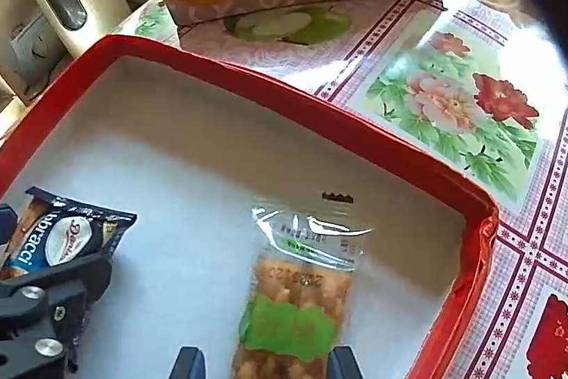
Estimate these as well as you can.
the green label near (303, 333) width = 16 millimetres
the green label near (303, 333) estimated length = 31 millimetres
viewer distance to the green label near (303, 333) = 137 millimetres
